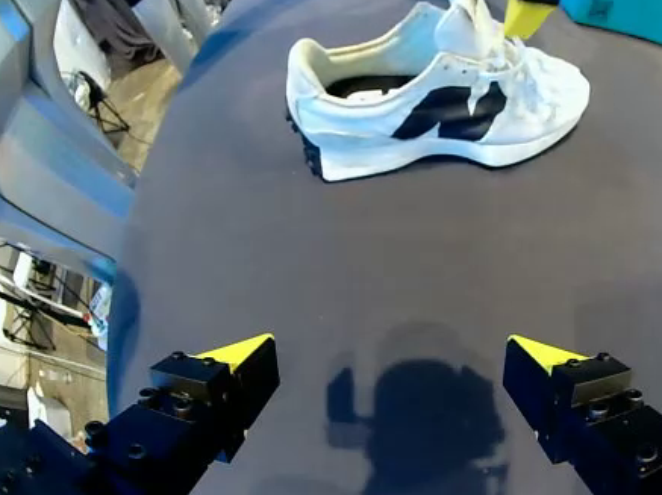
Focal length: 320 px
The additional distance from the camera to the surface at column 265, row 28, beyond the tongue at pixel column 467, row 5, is 27.6 centimetres.
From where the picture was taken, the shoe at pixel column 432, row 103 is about 20.5 centimetres away.
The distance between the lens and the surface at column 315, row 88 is 20.8 centimetres.
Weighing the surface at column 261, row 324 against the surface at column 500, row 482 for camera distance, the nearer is the surface at column 500, row 482.
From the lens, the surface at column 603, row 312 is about 18.9 centimetres away.
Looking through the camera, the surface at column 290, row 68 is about 20.4 centimetres away.
